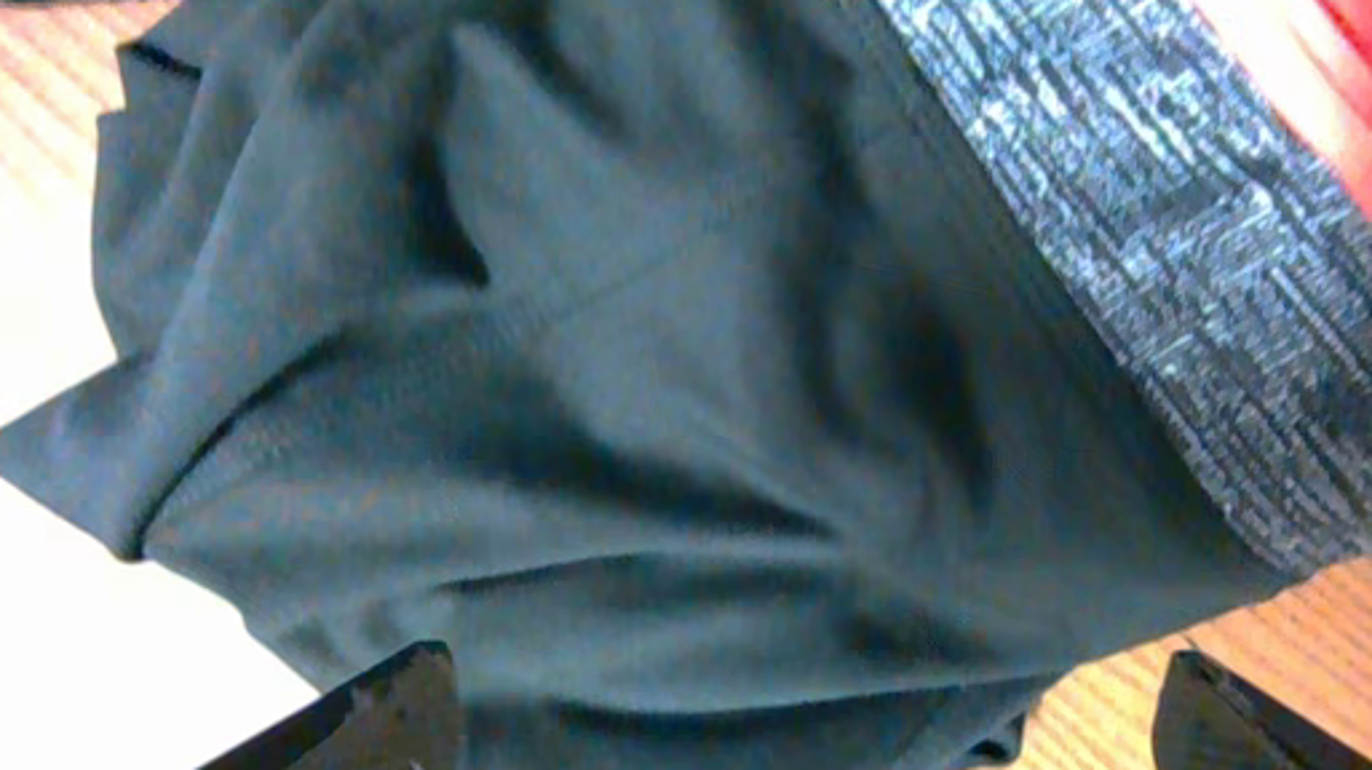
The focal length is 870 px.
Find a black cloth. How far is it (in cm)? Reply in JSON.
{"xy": [616, 389], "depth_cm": 16.3}
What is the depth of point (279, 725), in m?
0.07
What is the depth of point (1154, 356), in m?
0.15
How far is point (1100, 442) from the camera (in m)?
0.15
